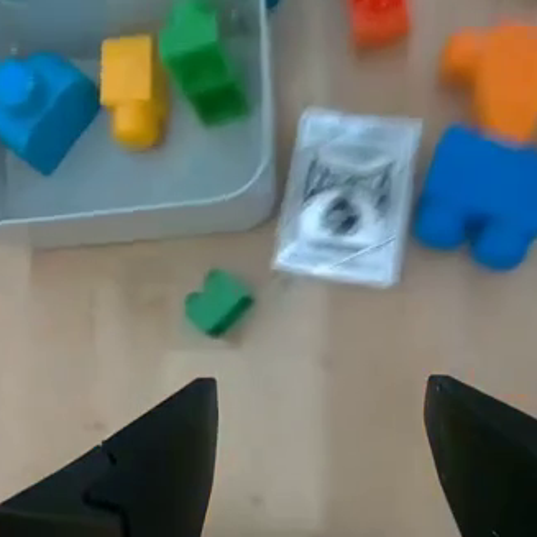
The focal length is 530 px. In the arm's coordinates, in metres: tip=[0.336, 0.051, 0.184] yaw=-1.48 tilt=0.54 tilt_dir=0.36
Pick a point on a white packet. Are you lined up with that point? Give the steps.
White packet: at (345, 199)
Where the gripper would land: (342, 393)
Error right in the image ~ 0.004 m
Error up in the image ~ 0.103 m
Image right, in the arm's axes = (cos(yaw), sin(yaw)) = (cos(-1.48), sin(-1.48)) = (0.091, -0.996)
Image up, in the arm's axes = (-sin(yaw), cos(yaw)) = (0.996, 0.091)
Move = error right * image right + error up * image up = 0.004 * (0.091, -0.996) + 0.103 * (0.996, 0.091) = (0.103, 0.005) m
New position = tip + move = (0.336, 0.051) + (0.103, 0.005) = (0.439, 0.056) m
Distance to move = sqrt(0.103**2 + 0.005**2) = 0.103 m
Lined up (within 0.02 m)? 0.103 >= 0.02, so no
